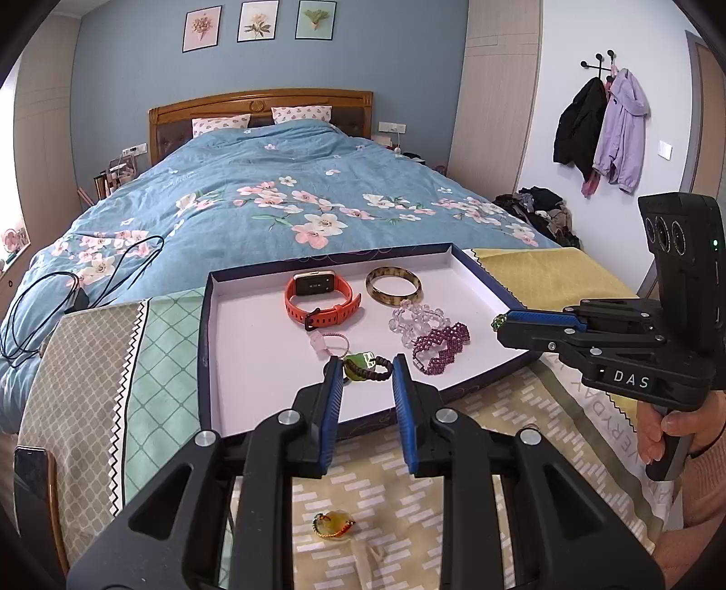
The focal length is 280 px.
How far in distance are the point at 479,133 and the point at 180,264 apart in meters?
2.422

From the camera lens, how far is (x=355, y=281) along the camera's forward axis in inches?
12.26

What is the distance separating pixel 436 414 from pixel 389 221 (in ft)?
2.064

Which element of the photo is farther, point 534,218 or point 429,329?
point 534,218

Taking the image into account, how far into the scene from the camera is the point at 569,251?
47.5 cm

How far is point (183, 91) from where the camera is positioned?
4.465 feet

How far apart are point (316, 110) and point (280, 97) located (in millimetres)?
319

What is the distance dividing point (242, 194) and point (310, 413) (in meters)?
0.693

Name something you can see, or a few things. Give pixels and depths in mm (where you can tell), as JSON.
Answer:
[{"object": "beige brick-print cloth", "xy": [376, 494], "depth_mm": 140}, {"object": "green stone", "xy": [366, 363], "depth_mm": 126}, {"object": "purple beaded bracelet", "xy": [439, 346]}]

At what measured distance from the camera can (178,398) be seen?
170 mm

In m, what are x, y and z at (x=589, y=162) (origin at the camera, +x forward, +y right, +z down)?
(1.036, 1.228, -0.716)

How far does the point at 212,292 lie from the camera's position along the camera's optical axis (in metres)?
0.247

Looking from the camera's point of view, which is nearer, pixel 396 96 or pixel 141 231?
pixel 141 231

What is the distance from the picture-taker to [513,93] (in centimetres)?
149.2

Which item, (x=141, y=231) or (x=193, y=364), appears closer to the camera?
(x=193, y=364)

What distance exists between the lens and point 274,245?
0.475 meters

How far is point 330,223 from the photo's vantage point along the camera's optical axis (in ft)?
1.923

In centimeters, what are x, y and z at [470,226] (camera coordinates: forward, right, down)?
(71.9, 28.8, -18.2)
